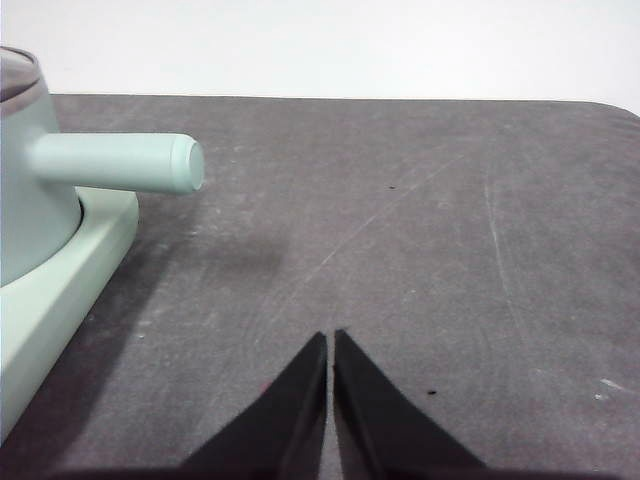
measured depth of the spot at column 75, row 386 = 9.7 in
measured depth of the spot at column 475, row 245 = 14.5 in
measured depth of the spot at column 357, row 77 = 26.6 in
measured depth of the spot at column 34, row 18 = 24.9 in
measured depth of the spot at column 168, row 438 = 8.8 in
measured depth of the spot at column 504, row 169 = 19.3 in
